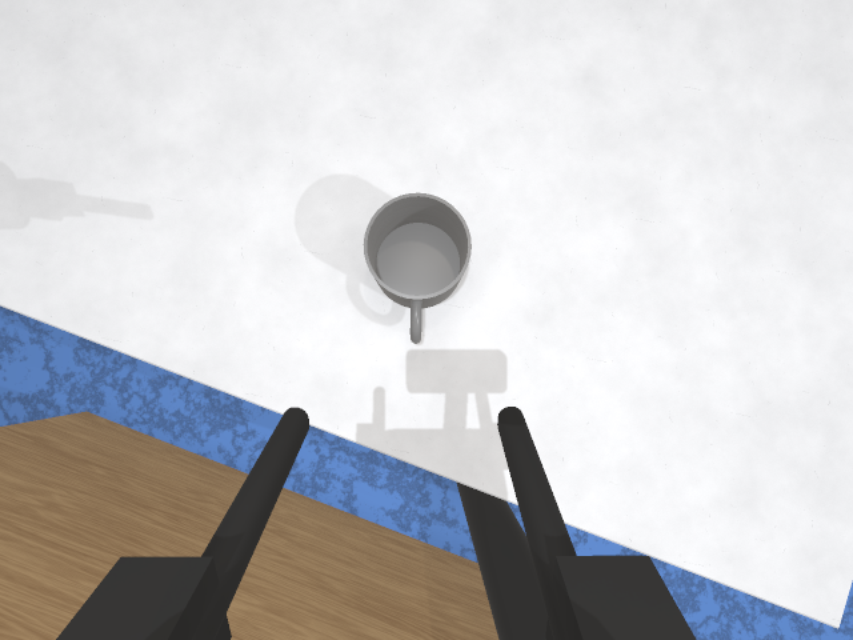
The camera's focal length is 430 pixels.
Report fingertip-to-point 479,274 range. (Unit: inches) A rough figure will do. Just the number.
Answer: 12
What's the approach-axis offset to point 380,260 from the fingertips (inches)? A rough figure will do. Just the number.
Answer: 12
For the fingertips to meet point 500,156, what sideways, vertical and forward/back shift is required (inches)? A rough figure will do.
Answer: 3 right; 4 up; 14 forward
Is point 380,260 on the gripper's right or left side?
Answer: left
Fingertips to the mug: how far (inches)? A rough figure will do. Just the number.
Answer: 12
